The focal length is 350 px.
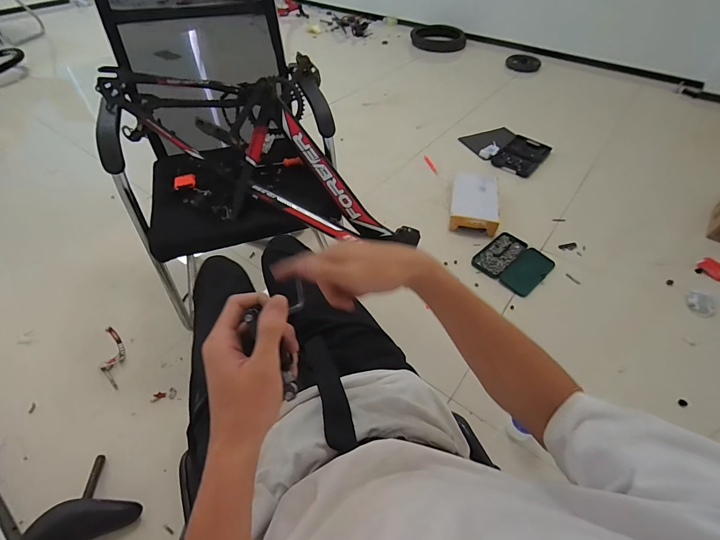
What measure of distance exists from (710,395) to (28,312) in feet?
7.30

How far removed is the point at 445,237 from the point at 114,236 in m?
1.35

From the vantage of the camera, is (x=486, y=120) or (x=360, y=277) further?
(x=486, y=120)

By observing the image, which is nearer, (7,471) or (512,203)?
(7,471)

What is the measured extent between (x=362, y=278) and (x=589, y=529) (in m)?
0.24

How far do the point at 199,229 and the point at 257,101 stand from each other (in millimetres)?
340

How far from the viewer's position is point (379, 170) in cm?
198.4

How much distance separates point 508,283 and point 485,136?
1.03 meters

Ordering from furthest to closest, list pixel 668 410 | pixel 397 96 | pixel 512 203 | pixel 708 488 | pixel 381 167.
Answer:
pixel 397 96 → pixel 381 167 → pixel 512 203 → pixel 668 410 → pixel 708 488

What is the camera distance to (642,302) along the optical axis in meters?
1.31

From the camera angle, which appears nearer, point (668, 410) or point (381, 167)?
point (668, 410)

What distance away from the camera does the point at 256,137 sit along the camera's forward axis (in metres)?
0.89

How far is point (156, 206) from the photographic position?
35.85 inches

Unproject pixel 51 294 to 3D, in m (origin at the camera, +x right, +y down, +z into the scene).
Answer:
(-1.129, 0.090, 1.268)

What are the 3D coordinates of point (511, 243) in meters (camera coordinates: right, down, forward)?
(0.617, -0.110, 1.456)

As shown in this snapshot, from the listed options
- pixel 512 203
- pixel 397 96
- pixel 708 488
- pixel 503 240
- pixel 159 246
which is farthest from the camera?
pixel 397 96

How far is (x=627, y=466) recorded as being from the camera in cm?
25.9

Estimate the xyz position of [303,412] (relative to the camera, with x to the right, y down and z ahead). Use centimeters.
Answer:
(-6.5, 16.2, 40.1)

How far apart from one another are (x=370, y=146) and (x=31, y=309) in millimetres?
1749

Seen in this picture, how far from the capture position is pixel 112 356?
1104 millimetres

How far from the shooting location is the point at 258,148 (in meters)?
0.89

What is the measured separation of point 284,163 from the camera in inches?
40.71

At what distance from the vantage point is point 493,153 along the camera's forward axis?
186.9 cm
